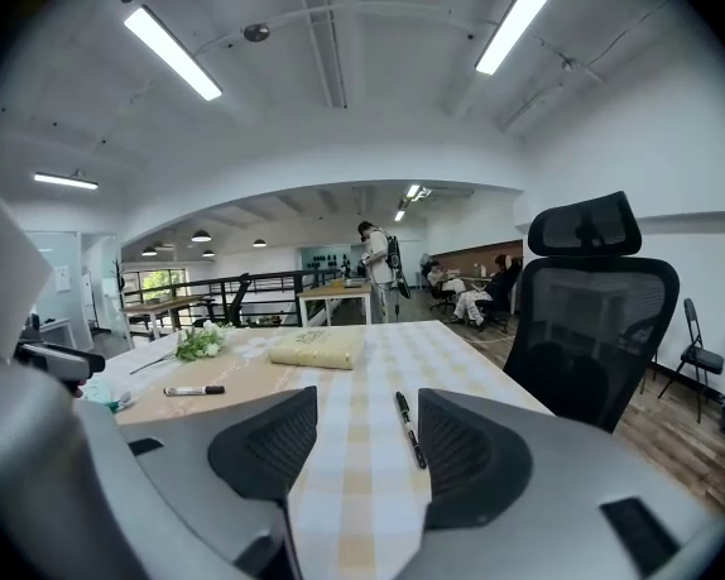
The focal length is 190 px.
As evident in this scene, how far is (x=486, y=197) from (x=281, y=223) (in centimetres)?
505.3

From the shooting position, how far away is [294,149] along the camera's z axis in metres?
2.410

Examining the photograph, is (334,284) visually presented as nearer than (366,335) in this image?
No

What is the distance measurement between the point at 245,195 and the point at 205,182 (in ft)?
3.096

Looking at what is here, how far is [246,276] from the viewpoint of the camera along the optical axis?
2.348 metres

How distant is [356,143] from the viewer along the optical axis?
240.5 centimetres

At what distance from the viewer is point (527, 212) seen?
2376mm

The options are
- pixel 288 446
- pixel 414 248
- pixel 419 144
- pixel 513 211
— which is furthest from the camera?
pixel 414 248

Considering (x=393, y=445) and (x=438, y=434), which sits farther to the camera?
(x=393, y=445)

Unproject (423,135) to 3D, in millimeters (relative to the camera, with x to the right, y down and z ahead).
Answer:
(910, -2337, 2362)

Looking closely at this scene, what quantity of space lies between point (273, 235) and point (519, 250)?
18.421ft

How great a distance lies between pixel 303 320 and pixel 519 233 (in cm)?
365.7

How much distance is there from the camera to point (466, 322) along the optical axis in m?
2.932

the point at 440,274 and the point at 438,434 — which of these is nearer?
the point at 438,434

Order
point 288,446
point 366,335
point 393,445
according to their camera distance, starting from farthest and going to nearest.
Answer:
point 366,335 > point 393,445 > point 288,446

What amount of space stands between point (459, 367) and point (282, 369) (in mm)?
401

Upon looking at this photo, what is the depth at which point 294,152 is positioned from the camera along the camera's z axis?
241.6 centimetres

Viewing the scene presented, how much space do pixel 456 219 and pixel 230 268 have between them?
6369 mm

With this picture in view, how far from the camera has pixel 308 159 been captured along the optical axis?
2.433 m

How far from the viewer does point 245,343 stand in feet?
1.911

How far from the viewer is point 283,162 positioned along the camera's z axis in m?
2.434

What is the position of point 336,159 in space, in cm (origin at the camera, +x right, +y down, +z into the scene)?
(-37.5, -187.1, 243.6)

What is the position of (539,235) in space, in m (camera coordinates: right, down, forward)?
(0.604, -0.192, 0.496)
